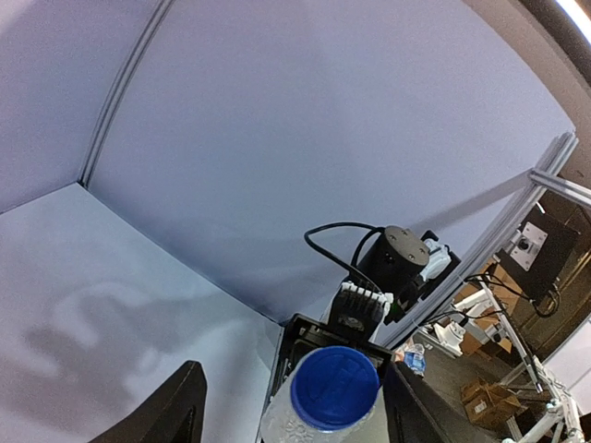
1. Next, the distance between pixel (168, 364) and pixel (219, 77). In m, please. Return JSON.
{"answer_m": 0.623}
2. Need to know if pixel (47, 375) is further from the camera than pixel (219, 77). Return JSON.
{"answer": false}
3. I'm wondering how far pixel (137, 103) is from pixel (413, 125). In m, please. Return JSON.
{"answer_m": 0.684}
4. What's the range from the camera to pixel (168, 364) in m? Return JSON.
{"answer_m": 0.513}
5. What's the range from the camera to pixel (102, 241) in m? Return JSON.
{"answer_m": 0.650}
6. Seen from the camera, which is farther off, pixel (413, 125) or pixel (285, 296)? Return JSON.
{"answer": "pixel (285, 296)"}
